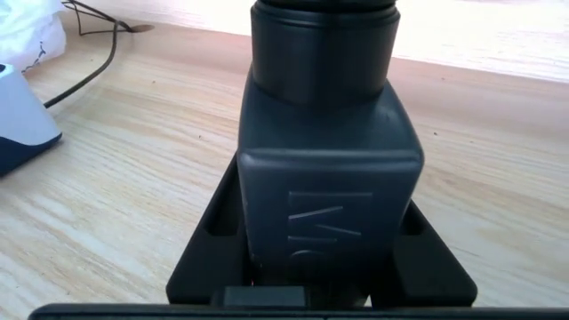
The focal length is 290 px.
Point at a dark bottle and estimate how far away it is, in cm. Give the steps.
Pixel: (331, 160)
Edge pixels: (238, 140), (418, 139)
Size in the image = sqrt((418 - 238)^2 + (140 - 139)^2) = 180 px
Physical size: about 3.7 cm
Distance from the camera = focal length * physical size / size in the image = 290 * 3.7 / 180 = 6.0 cm
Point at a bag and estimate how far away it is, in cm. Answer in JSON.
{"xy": [32, 34], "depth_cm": 36.1}
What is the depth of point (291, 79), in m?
0.06
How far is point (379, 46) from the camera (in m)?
0.06
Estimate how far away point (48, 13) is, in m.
0.38
